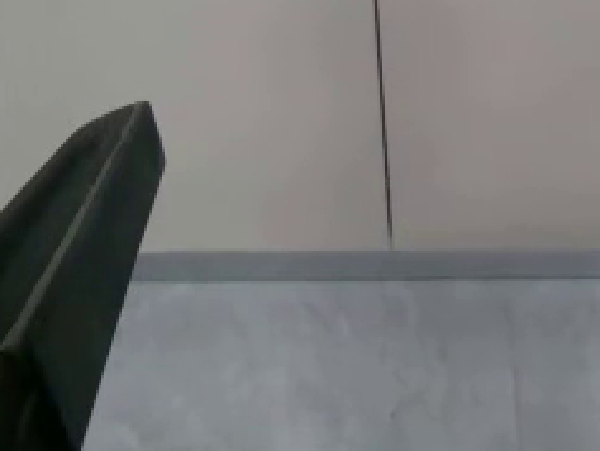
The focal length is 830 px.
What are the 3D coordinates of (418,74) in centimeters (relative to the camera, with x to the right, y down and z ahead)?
(10.0, -12.6, 67.4)

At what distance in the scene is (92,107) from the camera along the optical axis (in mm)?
724

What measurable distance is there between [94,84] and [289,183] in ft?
0.640

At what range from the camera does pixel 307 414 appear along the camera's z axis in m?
0.886

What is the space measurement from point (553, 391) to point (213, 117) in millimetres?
456

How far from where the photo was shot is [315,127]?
72.7cm

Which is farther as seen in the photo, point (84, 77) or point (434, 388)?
point (434, 388)

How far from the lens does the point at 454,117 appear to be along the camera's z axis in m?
0.708

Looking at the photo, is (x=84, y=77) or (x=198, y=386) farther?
(x=198, y=386)

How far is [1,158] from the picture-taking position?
781 millimetres

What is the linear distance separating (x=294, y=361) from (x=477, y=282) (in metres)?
0.225

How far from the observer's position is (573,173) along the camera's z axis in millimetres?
751

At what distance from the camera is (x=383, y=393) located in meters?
0.888

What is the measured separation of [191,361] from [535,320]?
384mm

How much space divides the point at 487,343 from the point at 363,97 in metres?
0.351

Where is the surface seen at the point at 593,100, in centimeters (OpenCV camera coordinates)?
(25.3, -10.8, 67.9)

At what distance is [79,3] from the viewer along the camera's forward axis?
642mm

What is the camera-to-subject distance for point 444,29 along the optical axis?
0.635 m

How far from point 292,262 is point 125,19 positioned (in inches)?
15.33

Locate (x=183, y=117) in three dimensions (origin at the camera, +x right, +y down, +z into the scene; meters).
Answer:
(-0.098, -0.094, 0.727)
